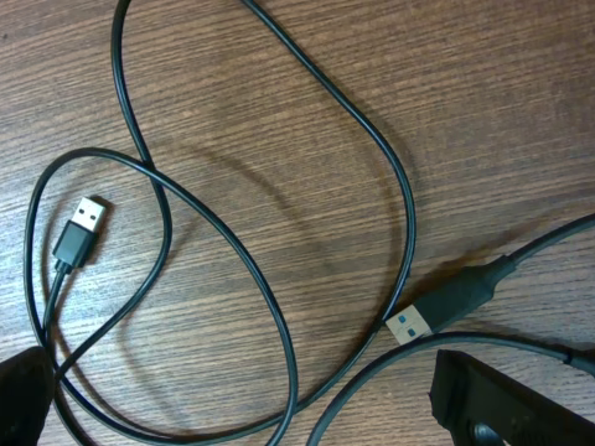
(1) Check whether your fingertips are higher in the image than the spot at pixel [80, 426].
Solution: Yes.
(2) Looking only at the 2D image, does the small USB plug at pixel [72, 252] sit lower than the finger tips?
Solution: No.
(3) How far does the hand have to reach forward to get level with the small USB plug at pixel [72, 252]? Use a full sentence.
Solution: The along-axis distance from the fingertips to the small USB plug at pixel [72, 252] works out to 3.3 inches.
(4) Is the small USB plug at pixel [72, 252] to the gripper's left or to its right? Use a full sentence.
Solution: Compared with the jaws, the small USB plug at pixel [72, 252] is off to the left.
